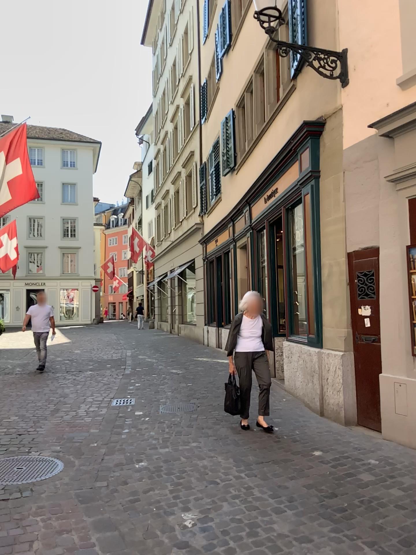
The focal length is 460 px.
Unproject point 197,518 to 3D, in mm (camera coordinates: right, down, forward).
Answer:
(-77, 1587, 3025)

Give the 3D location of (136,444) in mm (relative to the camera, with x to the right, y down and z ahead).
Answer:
(-712, 1656, 4539)

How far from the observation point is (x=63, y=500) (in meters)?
3.30

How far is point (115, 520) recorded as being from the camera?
9.97 feet

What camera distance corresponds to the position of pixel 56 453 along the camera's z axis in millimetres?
4301

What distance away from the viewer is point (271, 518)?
117 inches

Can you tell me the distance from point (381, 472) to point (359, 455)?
1.30 ft

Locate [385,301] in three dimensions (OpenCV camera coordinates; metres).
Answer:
(1.72, 0.25, 4.49)

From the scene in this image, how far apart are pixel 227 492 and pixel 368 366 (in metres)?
2.11

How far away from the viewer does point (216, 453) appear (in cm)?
423

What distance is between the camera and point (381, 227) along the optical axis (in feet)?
15.0

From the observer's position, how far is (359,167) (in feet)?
15.8

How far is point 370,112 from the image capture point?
4758 millimetres

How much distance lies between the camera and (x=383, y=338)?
4.51 metres
